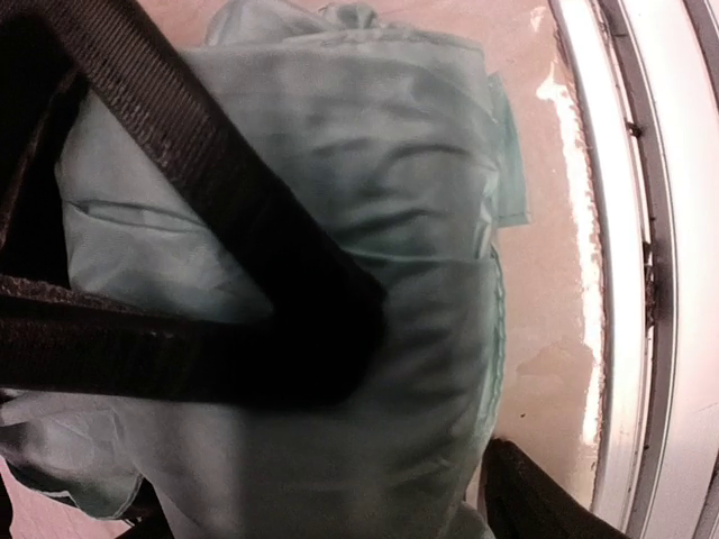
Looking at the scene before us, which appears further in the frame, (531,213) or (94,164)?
(531,213)

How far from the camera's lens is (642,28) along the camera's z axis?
2.77 inches

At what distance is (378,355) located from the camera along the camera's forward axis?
7.0 cm

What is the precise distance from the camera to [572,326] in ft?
0.28

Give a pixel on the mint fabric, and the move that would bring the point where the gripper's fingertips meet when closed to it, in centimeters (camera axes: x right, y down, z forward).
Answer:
(427, 167), offset (1.1, -6.9, -2.4)

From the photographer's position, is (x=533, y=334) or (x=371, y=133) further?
(x=533, y=334)

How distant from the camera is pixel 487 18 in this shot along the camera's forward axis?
83mm

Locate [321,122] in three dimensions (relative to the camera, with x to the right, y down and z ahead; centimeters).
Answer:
(-0.7, -2.6, 6.8)

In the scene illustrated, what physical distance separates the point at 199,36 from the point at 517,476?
154 millimetres

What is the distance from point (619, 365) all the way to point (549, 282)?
0.03m

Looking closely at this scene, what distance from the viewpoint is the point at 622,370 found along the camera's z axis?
8.4cm

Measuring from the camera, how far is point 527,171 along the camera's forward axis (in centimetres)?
8.6

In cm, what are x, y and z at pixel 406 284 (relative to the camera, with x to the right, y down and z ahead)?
(0.8, 0.3, 7.1)

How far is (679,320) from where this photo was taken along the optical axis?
7.7 centimetres

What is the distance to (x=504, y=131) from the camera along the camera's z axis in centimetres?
8.4

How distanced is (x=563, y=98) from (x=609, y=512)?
11.7cm
